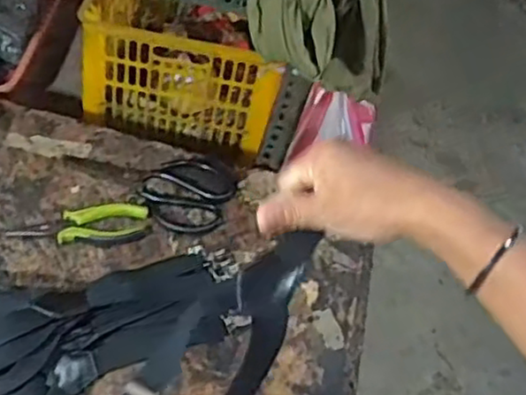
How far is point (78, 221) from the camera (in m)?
0.787
